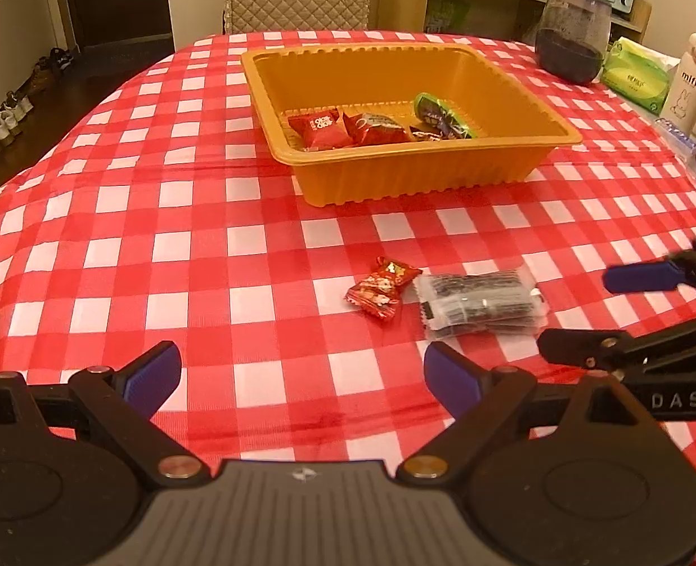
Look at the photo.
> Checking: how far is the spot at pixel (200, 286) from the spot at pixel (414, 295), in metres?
0.143
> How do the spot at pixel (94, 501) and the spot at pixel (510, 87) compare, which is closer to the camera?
spot at pixel (94, 501)
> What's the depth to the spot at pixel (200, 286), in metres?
0.268
